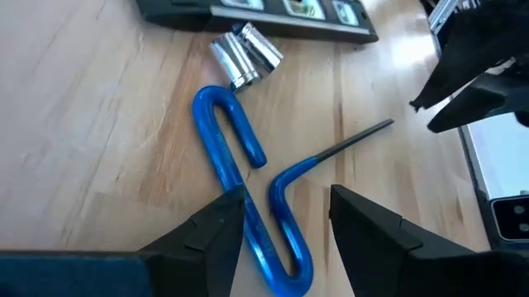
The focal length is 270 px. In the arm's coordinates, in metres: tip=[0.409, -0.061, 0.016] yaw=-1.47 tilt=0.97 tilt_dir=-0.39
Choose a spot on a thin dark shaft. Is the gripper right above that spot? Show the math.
Thin dark shaft: at (355, 139)
Where the gripper would land: (259, 209)
Error right in the picture ≈ 0.082 m
Error up in the picture ≈ 0.062 m
Picture right, in the arm's axes = (cos(yaw), sin(yaw)) = (cos(-1.47), sin(-1.47)) = (0.101, -0.995)
Picture up, in the arm's axes = (-sin(yaw), cos(yaw)) = (0.995, 0.101)
Move = error right * picture right + error up * picture up = 0.082 * (0.101, -0.995) + 0.062 * (0.995, 0.101) = (0.070, -0.075) m
Target = tip + move = (0.409, -0.061) + (0.070, -0.075) = (0.479, -0.136) m
Length of the move = sqrt(0.070^2 + (-0.075)^2) = 0.103 m
Lined up (within 0.02 m)? 0.103 >= 0.02, so no
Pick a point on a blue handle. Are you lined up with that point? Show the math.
Blue handle: at (285, 284)
Where the gripper would land: (259, 209)
Error right in the picture ≈ 0.012 m
Error up in the picture ≈ -0.032 m
Picture right, in the arm's axes = (cos(yaw), sin(yaw)) = (cos(-1.47), sin(-1.47)) = (0.101, -0.995)
Picture up, in the arm's axes = (-sin(yaw), cos(yaw)) = (0.995, 0.101)
Move = error right * picture right + error up * picture up = 0.012 * (0.101, -0.995) + (-0.032) * (0.995, 0.101) = (-0.031, -0.015) m
Target = tip + move = (0.409, -0.061) + (-0.031, -0.015) = (0.378, -0.076) m
Length of the move = sqrt((-0.031)^2 + (-0.015)^2) = 0.034 m
Lined up (within 0.02 m)? 0.034 >= 0.02, so no
